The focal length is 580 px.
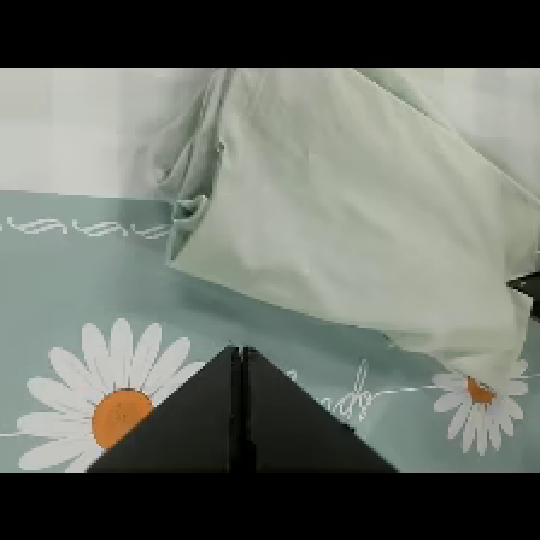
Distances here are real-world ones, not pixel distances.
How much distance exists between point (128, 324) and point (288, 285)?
0.103 meters

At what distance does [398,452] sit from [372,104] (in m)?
0.261

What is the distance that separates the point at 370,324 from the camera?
1.296 feet

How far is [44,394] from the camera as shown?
0.319 m

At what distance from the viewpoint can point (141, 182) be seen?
0.352m

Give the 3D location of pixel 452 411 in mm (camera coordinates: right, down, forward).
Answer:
(163, 107, 471)

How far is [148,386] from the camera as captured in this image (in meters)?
0.348

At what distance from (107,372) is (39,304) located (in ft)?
0.179

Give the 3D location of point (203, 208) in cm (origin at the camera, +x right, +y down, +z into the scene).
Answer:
(-2.9, -4.3, 35.5)

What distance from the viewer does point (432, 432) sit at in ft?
1.508

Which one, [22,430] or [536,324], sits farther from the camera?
[536,324]

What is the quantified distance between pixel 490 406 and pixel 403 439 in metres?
0.101

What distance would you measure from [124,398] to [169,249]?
0.093m

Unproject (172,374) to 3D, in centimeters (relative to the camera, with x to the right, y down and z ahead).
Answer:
(-4.9, 5.9, 35.6)

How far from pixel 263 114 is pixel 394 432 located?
253 mm

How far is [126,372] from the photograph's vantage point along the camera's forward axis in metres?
0.343

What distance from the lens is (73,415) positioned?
0.326m

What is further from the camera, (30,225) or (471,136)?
(471,136)

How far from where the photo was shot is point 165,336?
35.5 cm

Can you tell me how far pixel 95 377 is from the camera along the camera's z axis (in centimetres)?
33.3

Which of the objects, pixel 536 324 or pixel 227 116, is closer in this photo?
pixel 227 116
